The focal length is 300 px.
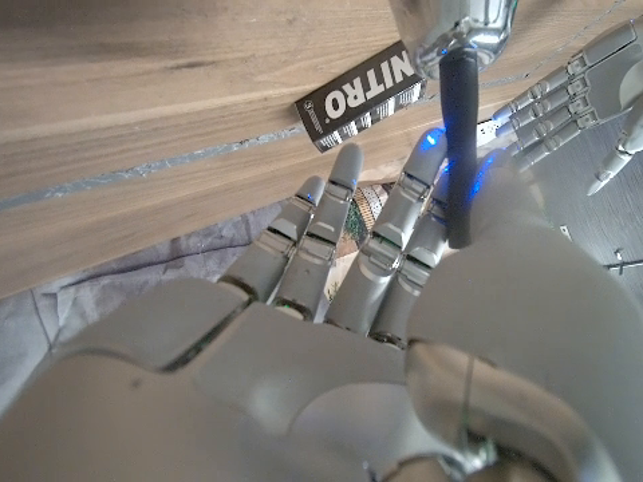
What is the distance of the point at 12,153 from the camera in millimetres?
231

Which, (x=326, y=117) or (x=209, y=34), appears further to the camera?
(x=326, y=117)

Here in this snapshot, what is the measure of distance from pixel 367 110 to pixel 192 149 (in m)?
0.18

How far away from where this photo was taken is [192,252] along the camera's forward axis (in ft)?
1.85

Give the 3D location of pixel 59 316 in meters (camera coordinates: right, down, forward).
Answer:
(-0.377, 0.104, 0.490)

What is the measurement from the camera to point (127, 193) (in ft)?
1.13

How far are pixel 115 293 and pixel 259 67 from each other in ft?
1.41

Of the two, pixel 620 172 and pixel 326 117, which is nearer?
pixel 326 117

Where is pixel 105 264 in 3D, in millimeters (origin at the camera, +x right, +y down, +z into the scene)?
(-334, 35, 519)

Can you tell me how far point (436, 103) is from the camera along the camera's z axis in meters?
0.50

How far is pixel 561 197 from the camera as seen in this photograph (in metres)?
1.81

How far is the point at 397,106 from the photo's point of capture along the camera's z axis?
0.31 m

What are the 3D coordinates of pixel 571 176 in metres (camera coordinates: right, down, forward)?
(1.603, -0.388, 1.722)

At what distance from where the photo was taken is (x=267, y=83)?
26.9 cm

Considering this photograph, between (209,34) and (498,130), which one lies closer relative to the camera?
(209,34)

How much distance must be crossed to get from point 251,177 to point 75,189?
0.642 ft

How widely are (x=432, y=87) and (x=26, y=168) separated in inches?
17.51

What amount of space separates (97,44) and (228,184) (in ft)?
0.84

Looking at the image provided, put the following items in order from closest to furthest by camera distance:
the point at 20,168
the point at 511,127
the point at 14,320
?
the point at 20,168
the point at 511,127
the point at 14,320

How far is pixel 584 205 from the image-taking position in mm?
1706

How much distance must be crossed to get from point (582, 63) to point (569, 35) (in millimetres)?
230

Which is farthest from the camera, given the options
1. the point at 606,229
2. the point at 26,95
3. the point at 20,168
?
the point at 606,229

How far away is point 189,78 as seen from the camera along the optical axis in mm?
229
